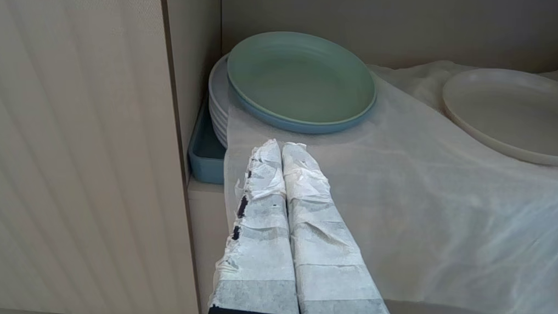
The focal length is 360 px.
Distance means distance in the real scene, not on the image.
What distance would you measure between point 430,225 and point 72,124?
0.382 m

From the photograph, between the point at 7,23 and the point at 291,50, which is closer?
the point at 7,23

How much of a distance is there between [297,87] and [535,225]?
1.031ft

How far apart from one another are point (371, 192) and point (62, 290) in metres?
0.463

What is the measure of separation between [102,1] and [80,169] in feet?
0.565

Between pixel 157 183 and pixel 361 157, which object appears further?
pixel 361 157

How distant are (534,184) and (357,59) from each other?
255 mm

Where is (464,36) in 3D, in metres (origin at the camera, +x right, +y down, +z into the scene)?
(0.316, -0.205, 0.648)

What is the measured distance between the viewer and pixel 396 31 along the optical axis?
0.640 metres

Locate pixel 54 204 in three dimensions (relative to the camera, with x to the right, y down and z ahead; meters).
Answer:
(-0.248, 0.052, 0.371)

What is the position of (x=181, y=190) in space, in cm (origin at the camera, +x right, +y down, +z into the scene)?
(-10.2, 3.5, 36.5)

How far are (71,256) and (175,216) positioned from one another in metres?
0.170

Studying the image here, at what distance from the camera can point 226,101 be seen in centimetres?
41.7

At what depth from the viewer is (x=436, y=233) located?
41.5 centimetres

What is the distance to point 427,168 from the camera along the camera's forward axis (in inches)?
15.59

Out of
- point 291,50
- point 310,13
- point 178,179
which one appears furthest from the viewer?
point 310,13

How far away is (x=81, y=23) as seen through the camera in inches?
9.74

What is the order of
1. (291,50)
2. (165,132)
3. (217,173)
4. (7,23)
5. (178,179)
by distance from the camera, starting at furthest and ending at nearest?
(291,50), (217,173), (178,179), (165,132), (7,23)

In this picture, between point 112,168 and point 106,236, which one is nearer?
point 112,168

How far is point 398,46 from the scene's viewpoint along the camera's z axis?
0.658 m

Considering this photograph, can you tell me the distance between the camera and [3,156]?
12.76 inches

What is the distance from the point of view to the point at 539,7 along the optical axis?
619 mm

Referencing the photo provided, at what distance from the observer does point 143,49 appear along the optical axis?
0.862ft
